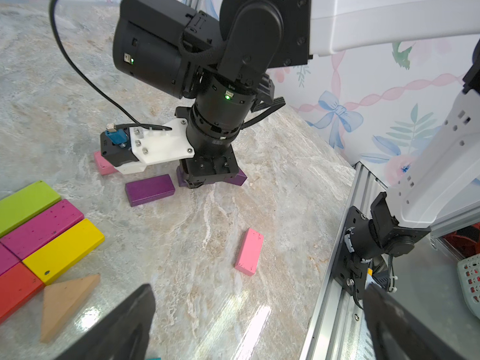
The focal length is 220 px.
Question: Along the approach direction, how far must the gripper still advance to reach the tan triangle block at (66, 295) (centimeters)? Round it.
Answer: around 7 cm

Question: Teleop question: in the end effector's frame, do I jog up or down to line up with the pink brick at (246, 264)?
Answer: down

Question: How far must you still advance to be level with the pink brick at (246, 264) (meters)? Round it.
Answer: around 0.16 m

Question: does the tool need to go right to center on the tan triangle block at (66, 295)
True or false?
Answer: false

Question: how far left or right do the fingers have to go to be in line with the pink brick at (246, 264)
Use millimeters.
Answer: left 20 mm

